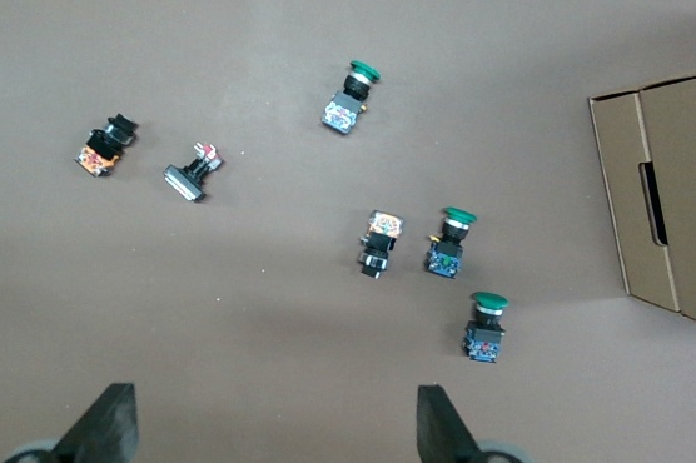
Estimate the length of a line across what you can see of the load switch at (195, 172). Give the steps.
Actual size ~ 6.6 cm
Edge pixels: (177, 190), (217, 151)
Size in the image = sqrt((217 - 177)**2 + (190 - 151)**2) = 56 px
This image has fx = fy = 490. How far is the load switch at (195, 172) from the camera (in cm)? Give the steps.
Distance from the camera = focal length * actual size / size in the image = 490 * 6.6 / 56 = 57.8 cm
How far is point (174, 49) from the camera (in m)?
0.573
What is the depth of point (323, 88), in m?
0.571
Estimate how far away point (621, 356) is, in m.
0.593
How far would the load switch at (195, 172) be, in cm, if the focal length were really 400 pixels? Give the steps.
Distance from the camera = focal length * actual size / size in the image = 400 * 6.6 / 56 = 47.1 cm
